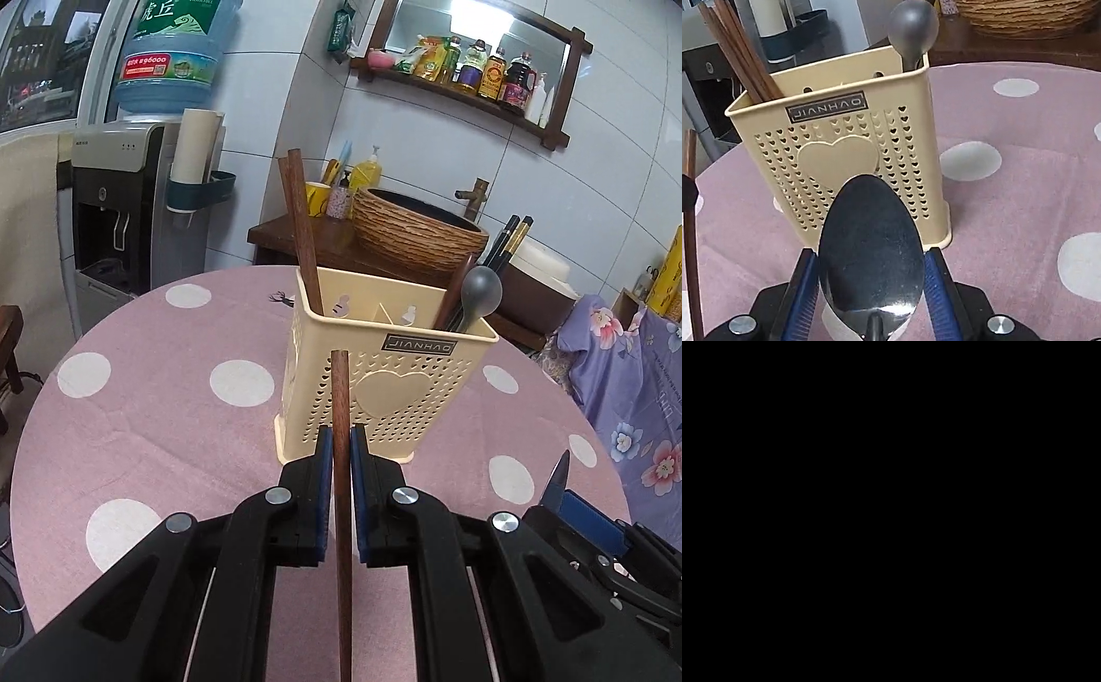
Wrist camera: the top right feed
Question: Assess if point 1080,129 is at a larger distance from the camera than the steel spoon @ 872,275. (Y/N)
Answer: Y.

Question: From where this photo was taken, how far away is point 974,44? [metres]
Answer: Around 0.719 m.

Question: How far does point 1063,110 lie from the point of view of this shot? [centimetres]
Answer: Around 42.5 cm.

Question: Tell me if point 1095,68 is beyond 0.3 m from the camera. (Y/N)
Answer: Y.

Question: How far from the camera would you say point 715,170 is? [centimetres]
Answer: Around 50.5 cm.

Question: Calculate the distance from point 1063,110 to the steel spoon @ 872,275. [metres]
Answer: Around 0.406 m.

